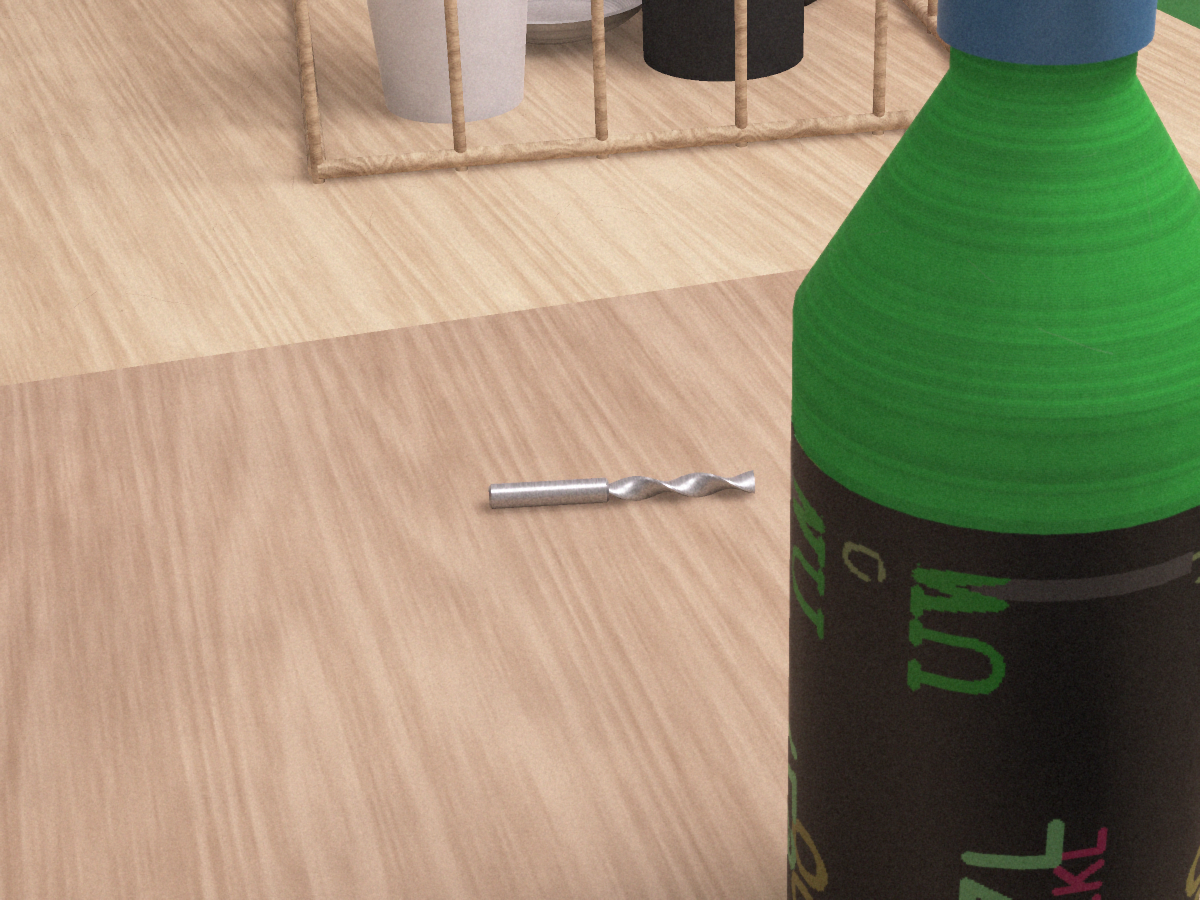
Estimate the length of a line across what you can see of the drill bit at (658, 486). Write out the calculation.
Actual span ≈ 6.5 cm
Edge pixels: (489, 496), (754, 481)
Apparent span = √((754 - 489)² + (496 - 481)²) = 265 px
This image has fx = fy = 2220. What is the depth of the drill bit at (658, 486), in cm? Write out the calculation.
Distance from the camera = focal length × actual span / apparent span = 2220 × 6.5 / 265 = 54.5 cm
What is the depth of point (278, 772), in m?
0.452
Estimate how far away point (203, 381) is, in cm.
60.8
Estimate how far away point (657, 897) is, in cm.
41.4
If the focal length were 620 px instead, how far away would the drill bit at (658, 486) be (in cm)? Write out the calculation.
Distance from the camera = focal length × actual span / apparent span = 620 × 6.5 / 265 = 15.2 cm
